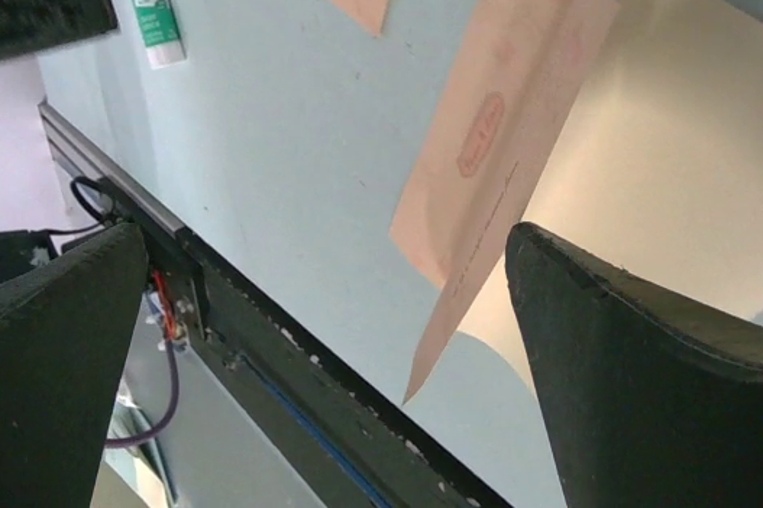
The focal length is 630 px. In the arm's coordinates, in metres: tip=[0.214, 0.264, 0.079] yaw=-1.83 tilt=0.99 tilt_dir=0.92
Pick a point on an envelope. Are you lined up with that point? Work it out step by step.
Envelope: at (646, 128)
Going straight down, the gripper lands at: (519, 146)
Error right in the image ≈ 0.034 m
Error up in the image ≈ 0.021 m
Image right, in the arm's axes = (cos(yaw), sin(yaw)) = (cos(-1.83), sin(-1.83)) = (-0.256, -0.967)
Image up, in the arm's axes = (-sin(yaw), cos(yaw)) = (0.967, -0.256)
Move = error right × image right + error up × image up = 0.034 × (-0.256, -0.967) + 0.021 × (0.967, -0.256) = (0.012, -0.038) m
Target = tip + move = (0.214, 0.264) + (0.012, -0.038) = (0.226, 0.226) m
Distance to move = √(0.012² + (-0.038)²) = 0.040 m
Lined up (within 0.02 m)? 0.040 ≥ 0.02, so no
